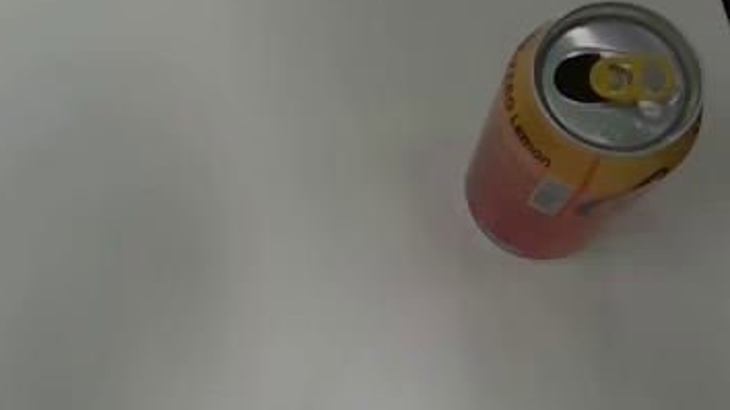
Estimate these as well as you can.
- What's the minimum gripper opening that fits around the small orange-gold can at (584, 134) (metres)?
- About 0.062 metres across.
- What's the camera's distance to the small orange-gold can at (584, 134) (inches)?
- I'd estimate 10.1 inches.
